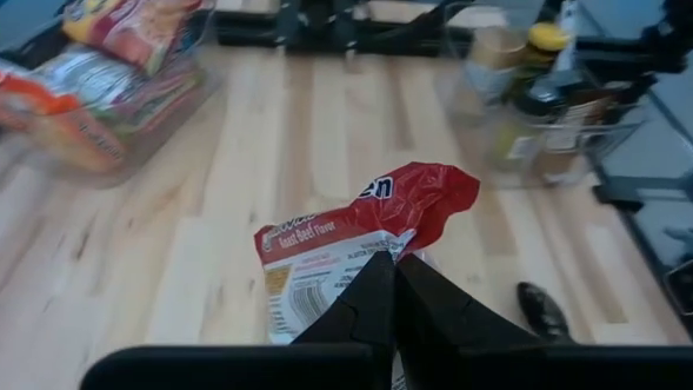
### What's the depth to point (x=534, y=235), in inches? No need to be exact. Don't use digits.
sixteen inches

### Can you tell if point (x=402, y=19) is more than 10 inches away from the camera? (Y/N)
Y

### In this picture, how far from the camera is point (x=194, y=153), in inches? No need to be exact. Don't use digits.
eighteen inches

### Is point (x=64, y=96) at less than 5 inches from the camera? (Y/N)
N

### Give the range difference of point (x=422, y=63) relative to point (x=261, y=139). Use inches. No need to be exact. Don't use digits.
five inches

### Give the depth of point (x=392, y=118) relative to the camera. Use inches. No need to be exact. Don't use digits.
twenty inches

